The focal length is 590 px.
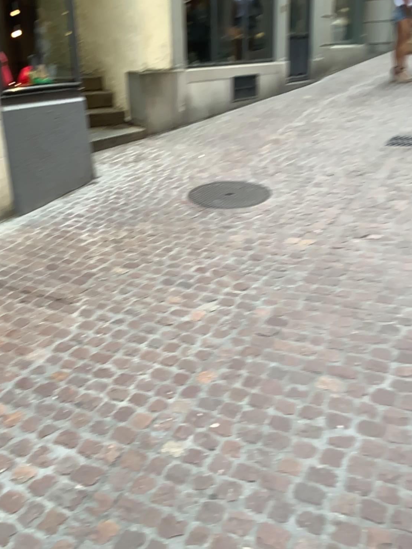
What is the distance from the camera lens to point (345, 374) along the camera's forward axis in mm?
2612

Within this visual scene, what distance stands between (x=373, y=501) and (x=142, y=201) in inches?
136

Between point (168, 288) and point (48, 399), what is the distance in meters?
1.14

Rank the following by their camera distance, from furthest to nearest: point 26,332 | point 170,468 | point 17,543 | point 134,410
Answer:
point 26,332 → point 134,410 → point 170,468 → point 17,543

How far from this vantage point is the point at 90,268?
3813 millimetres

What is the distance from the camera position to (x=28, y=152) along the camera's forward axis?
15.8 ft

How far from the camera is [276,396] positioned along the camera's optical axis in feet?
8.22

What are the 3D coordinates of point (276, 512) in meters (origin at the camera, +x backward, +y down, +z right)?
(-1.93, 0.78, 0.23)

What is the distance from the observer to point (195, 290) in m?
3.45

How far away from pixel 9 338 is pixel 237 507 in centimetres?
163

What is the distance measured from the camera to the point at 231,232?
426cm

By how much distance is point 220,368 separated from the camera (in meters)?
2.73

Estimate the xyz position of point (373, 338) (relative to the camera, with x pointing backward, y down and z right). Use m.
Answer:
(-2.86, 0.31, 0.81)

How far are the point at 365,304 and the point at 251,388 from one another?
3.11 feet

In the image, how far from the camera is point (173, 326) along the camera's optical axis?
309 cm

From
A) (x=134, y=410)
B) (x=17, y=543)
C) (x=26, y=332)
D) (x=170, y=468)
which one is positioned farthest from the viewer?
(x=26, y=332)

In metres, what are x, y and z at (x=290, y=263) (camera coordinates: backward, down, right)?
(-3.74, -0.07, 0.53)

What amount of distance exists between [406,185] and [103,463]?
3740 mm

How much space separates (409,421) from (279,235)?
2.08 m

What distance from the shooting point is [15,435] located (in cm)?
236

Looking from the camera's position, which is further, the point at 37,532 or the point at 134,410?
the point at 134,410
